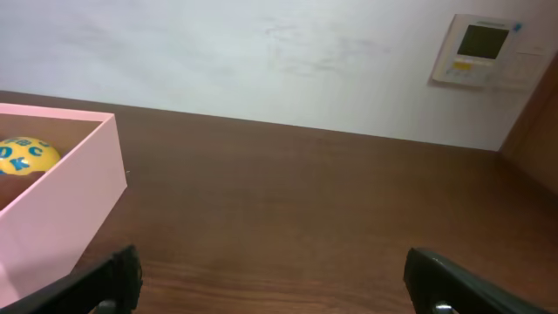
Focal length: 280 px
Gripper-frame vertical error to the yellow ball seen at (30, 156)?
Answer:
down: 49 mm
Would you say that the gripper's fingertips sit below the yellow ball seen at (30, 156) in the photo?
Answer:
yes
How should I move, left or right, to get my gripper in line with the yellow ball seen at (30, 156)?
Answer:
left
